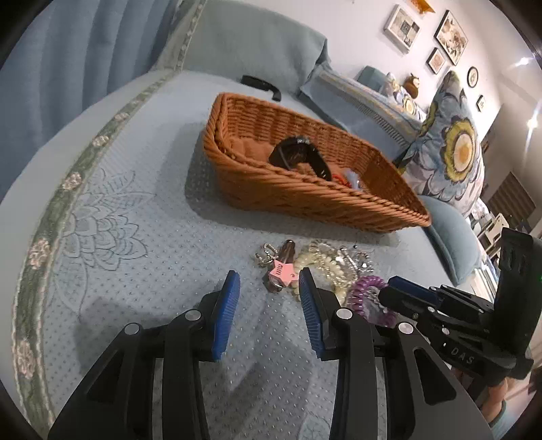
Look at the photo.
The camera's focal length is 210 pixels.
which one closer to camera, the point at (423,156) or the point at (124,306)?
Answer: the point at (124,306)
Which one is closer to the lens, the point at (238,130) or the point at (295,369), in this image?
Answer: the point at (295,369)
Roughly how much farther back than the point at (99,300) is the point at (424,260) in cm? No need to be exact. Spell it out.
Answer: nineteen centimetres
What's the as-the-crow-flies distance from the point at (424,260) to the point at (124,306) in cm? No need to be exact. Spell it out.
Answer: thirty-nine centimetres
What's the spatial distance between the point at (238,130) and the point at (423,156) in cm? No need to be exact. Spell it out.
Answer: forty-three centimetres
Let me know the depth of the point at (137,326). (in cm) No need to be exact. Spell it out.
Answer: seven centimetres
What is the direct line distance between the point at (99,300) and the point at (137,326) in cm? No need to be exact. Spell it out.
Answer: six centimetres
